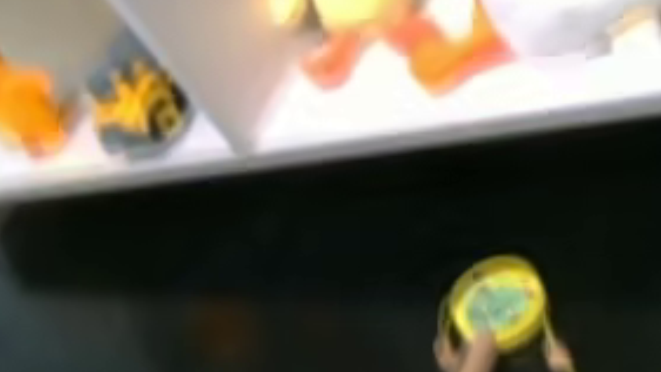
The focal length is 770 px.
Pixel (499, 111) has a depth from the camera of 39.3cm.
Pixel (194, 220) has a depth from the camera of 67.9cm.
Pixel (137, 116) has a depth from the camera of 54.9cm.
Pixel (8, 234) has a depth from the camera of 90.1cm.
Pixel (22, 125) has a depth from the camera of 67.0cm.
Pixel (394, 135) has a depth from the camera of 43.5cm.
